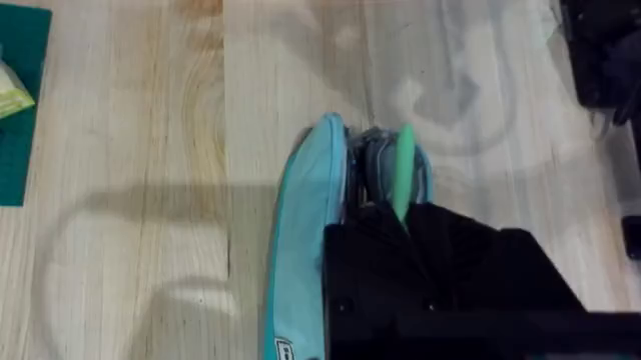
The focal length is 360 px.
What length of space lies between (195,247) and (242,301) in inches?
2.25

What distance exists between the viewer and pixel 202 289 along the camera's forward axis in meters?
0.29

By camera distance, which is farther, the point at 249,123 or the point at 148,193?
the point at 249,123

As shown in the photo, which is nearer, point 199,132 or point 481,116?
point 199,132

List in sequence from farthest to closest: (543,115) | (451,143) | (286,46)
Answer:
(543,115) → (451,143) → (286,46)

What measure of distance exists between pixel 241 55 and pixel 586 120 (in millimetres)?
376

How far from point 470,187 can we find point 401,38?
0.537 ft

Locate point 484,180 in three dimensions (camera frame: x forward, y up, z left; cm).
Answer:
(36.1, 0.3, -16.5)

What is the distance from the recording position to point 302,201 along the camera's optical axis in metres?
0.25

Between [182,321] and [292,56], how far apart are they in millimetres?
245

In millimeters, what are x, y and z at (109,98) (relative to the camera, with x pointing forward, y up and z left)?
(295, 69, 168)

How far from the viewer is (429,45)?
1.224ft

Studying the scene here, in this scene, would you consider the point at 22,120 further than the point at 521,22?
No

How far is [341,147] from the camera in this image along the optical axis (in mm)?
234

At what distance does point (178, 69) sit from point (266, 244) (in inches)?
6.58

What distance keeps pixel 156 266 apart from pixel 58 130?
0.427 ft

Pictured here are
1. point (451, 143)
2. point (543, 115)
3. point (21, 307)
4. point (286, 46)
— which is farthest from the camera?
point (543, 115)

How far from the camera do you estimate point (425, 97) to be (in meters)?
0.36

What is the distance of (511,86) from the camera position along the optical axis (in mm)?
388

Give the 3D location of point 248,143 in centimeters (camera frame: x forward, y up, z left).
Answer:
(31.4, 3.5, 5.9)

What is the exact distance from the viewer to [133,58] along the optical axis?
0.999ft

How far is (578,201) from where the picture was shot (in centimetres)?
38.2

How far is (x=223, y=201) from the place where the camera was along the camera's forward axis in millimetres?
301
